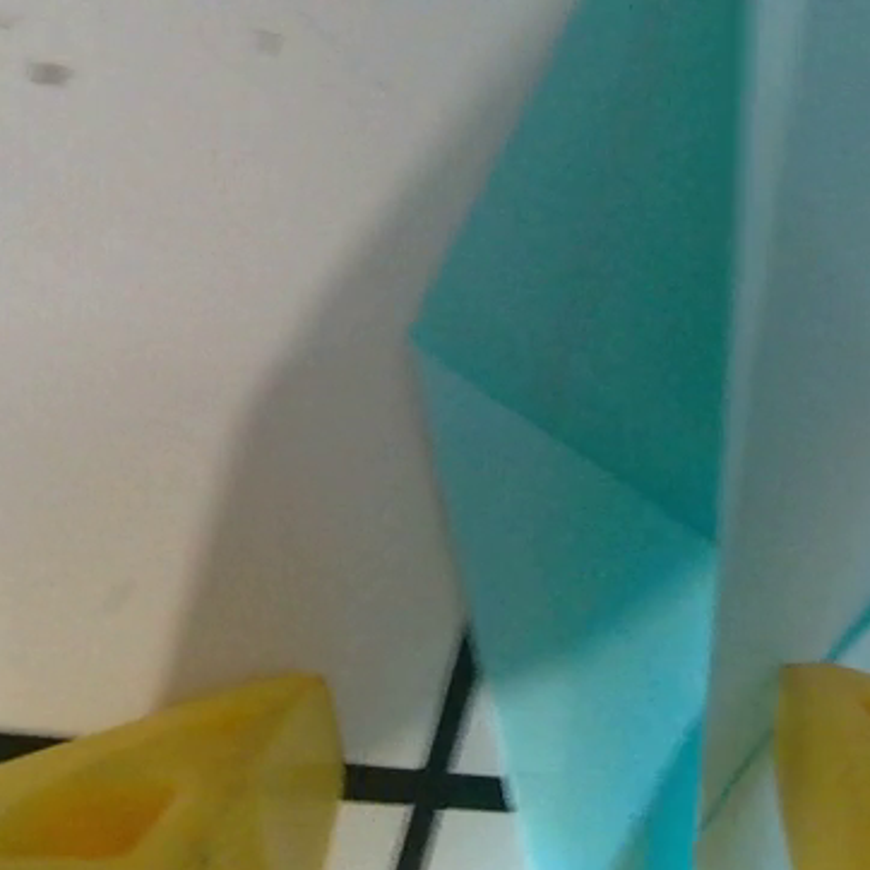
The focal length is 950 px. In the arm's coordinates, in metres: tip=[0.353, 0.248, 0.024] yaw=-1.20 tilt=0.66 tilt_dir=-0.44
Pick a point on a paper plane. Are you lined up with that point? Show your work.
Paper plane: at (770, 267)
Going straight down, the gripper lands at: (495, 685)
Offset right in the picture ~ 0.037 m
Offset up in the picture ~ 0.046 m
Picture right, in the arm's axes = (cos(yaw), sin(yaw)) = (cos(-1.20), sin(-1.20)) = (0.362, -0.932)
Picture up, in the arm's axes = (-sin(yaw), cos(yaw)) = (0.932, 0.362)
Move = offset right * picture right + offset up * picture up = 0.037 * (0.362, -0.932) + 0.046 * (0.932, 0.362) = (0.056, -0.018) m
Goal = tip + move = (0.353, 0.248) + (0.056, -0.018) = (0.409, 0.230) m
Distance to move = sqrt(0.056**2 + (-0.018)**2) = 0.059 m
Lined up (within 0.02 m)? 0.059 >= 0.02, so no
